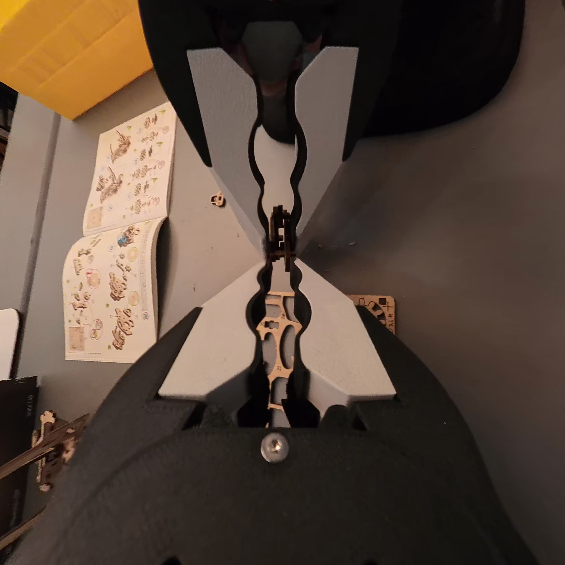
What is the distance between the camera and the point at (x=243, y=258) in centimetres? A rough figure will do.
21 centimeters
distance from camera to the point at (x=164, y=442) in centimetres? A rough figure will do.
5 centimeters
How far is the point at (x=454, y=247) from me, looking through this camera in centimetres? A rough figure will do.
15 centimeters
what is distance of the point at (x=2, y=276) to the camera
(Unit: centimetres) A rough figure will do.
37 centimeters
